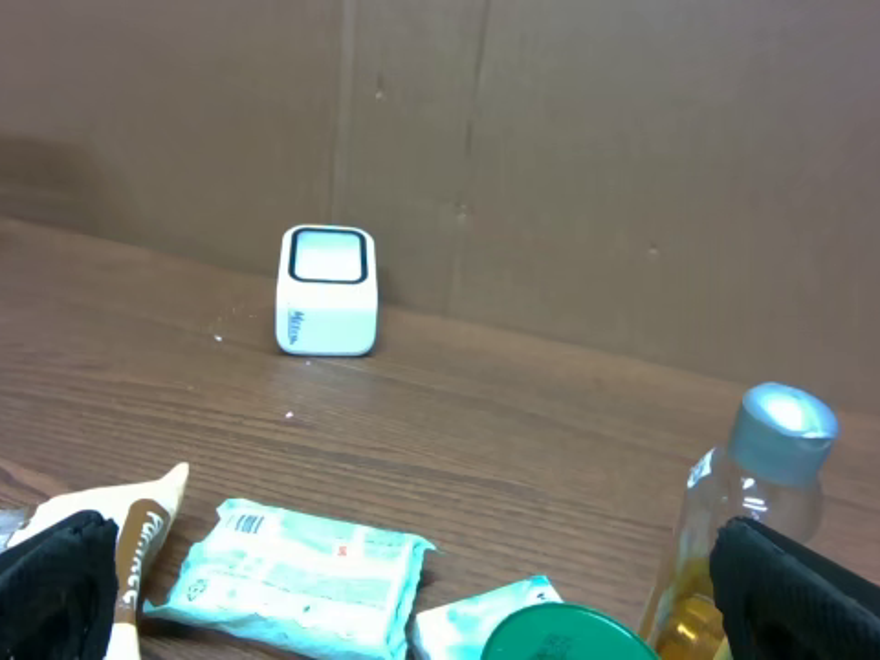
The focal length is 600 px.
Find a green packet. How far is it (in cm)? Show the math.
Position in the image: (297, 580)
Endpoints: (188, 559), (412, 606)
Span in pixels = √((412 − 188)² + (606 − 559)²) = 229 px
Physical span ≈ 11.5 cm
Depth = focal length × physical span / span in pixels = 600 × 11.5 / 229 = 30.1 cm
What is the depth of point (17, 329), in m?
0.532
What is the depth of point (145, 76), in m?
0.682
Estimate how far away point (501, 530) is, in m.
0.368
